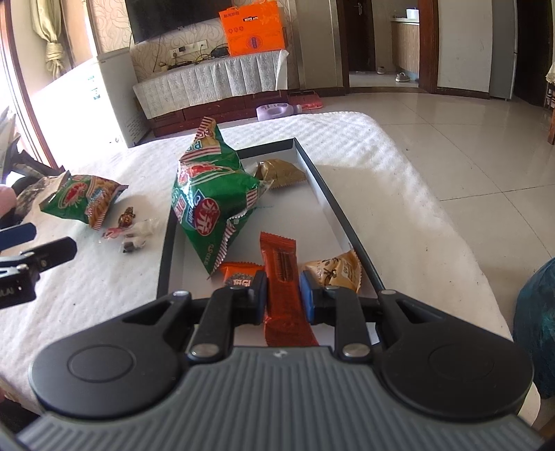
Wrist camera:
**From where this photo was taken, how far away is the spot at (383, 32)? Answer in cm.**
266.9

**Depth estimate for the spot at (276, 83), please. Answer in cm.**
171.2

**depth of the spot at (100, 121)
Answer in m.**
1.574

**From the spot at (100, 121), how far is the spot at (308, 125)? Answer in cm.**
191.3

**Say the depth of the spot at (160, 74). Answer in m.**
1.740

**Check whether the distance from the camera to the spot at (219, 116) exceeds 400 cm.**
No

